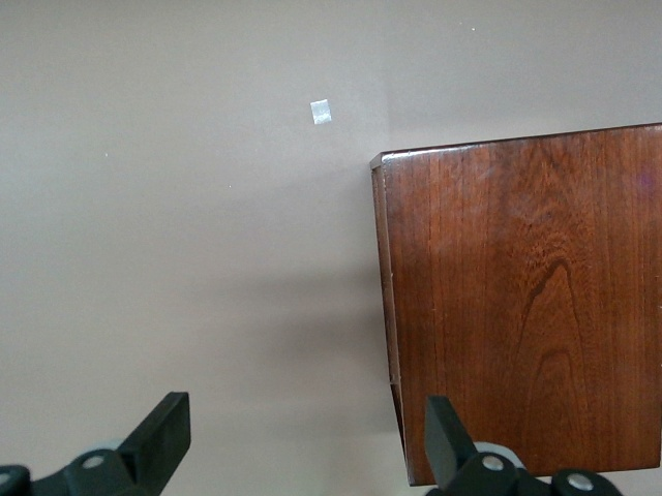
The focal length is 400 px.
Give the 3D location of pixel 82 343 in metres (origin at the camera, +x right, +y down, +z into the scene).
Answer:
(-0.391, 0.142, 0.617)

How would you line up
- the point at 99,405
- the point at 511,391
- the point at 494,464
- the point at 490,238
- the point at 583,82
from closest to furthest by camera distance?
the point at 494,464, the point at 490,238, the point at 511,391, the point at 583,82, the point at 99,405

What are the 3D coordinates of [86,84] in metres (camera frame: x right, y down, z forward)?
(-0.342, -0.233, 0.548)

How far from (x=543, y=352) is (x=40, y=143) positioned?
27.26 inches

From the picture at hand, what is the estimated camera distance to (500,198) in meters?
0.358

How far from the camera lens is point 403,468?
637mm

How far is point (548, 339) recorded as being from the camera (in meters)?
0.382

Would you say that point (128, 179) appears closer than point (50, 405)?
Yes

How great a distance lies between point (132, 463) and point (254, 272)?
47.9 cm

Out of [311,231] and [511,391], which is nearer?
[511,391]

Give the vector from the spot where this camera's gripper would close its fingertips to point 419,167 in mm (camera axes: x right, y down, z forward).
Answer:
(86, -137, 191)

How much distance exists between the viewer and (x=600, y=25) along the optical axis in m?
0.517

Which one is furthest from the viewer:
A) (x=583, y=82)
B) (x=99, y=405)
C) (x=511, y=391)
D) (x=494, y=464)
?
(x=99, y=405)

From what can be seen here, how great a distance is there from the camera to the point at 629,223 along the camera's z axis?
0.360m

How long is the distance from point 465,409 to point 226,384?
37.7 centimetres

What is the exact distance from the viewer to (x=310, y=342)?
1.986ft

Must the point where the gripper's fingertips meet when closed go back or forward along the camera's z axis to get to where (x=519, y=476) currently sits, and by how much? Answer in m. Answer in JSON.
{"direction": "back", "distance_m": 0.060}

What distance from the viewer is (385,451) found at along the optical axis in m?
0.634

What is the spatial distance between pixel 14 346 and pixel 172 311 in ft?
0.854

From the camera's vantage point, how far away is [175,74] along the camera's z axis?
543mm

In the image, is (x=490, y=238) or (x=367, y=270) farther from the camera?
(x=367, y=270)

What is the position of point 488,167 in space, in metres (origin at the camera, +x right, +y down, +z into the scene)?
(0.137, -0.075, 0.354)

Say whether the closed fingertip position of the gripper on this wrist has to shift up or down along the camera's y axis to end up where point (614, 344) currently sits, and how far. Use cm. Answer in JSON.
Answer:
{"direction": "down", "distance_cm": 2.6}

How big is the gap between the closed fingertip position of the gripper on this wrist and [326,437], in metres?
0.522

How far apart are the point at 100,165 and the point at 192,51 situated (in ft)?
0.682

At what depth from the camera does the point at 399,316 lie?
15.05 inches

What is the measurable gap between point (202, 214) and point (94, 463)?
19.53 inches
